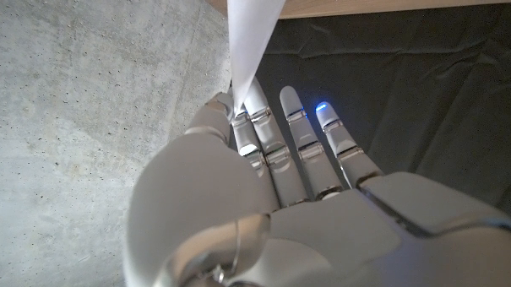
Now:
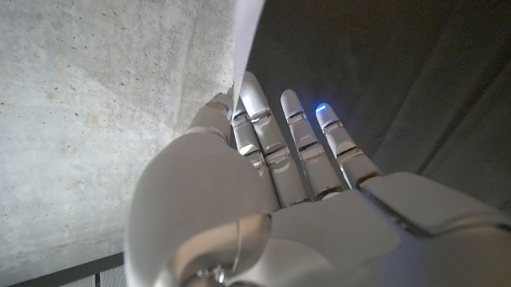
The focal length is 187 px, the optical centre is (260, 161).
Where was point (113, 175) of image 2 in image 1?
[87, 226]
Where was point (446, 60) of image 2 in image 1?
[396, 118]
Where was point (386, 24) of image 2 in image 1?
[346, 88]
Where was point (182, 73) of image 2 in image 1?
[170, 123]
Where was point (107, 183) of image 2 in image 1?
[79, 235]
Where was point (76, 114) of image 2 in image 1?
[56, 163]
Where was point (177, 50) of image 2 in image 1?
[167, 103]
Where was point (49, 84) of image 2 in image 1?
[33, 135]
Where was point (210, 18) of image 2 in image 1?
[199, 77]
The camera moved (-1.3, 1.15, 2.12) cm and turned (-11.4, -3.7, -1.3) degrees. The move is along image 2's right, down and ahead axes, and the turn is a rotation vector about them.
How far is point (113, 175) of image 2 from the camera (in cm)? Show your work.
In image 1: (87, 226)
Lens distortion: small
With the camera's turn undone = (87, 226) rotated by (11.4, 3.7, 1.3) degrees = (114, 181)
Shift in y = 181 − 175 = 6 px, too small to triangulate
Depth ≈ 81.1 cm
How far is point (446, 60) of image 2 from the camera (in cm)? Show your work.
In image 1: (396, 118)
Lens distortion: small, but non-square pixels can throw off triangulation
Depth ≈ 30.5 cm
